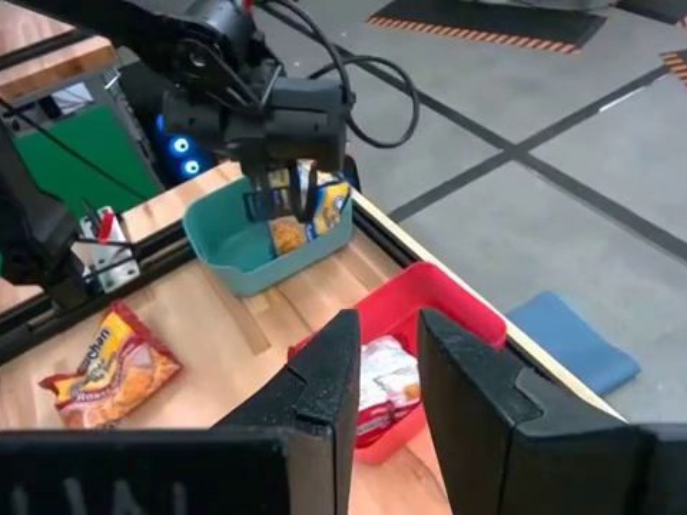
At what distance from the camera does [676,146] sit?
1939 mm

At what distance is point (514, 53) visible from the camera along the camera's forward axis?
2774 millimetres

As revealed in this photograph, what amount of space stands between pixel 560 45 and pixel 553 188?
4.538 ft

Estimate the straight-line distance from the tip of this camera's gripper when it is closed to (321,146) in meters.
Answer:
0.30

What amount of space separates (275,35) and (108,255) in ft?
10.88

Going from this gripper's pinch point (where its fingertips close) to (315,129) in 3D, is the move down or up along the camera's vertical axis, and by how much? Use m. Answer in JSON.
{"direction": "up", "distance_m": 0.121}

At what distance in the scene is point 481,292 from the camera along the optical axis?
5.177ft

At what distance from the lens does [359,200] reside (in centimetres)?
68.3

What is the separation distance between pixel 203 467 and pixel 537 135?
94.62 inches

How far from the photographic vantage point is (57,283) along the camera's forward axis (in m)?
0.59

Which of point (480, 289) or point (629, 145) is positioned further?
point (629, 145)

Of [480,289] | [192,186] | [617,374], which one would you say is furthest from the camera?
[480,289]

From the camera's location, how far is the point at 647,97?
2217 mm

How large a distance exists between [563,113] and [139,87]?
1965 mm

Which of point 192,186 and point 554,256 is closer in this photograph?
point 192,186

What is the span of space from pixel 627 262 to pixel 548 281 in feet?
0.94

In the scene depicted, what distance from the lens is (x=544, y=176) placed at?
1.96m

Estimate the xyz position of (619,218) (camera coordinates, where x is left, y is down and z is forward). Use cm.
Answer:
(-104.0, -14.8, 172.3)

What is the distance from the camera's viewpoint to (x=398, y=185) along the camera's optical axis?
2076 mm

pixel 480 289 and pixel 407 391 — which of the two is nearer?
pixel 407 391

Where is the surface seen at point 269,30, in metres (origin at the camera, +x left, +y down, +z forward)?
(0.571, -1.764, 3.619)

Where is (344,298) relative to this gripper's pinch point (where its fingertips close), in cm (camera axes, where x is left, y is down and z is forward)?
(1.2, 3.2, 46.6)

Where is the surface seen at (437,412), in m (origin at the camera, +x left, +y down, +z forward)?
(-0.018, 0.030, 0.088)

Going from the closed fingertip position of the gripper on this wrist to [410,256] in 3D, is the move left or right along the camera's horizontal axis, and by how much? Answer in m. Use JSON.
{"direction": "right", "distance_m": 0.072}

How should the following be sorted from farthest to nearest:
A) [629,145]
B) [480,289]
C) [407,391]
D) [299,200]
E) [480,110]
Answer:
1. [480,110]
2. [629,145]
3. [480,289]
4. [299,200]
5. [407,391]

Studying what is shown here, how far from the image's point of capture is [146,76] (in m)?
2.06

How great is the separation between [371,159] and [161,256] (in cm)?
169.2
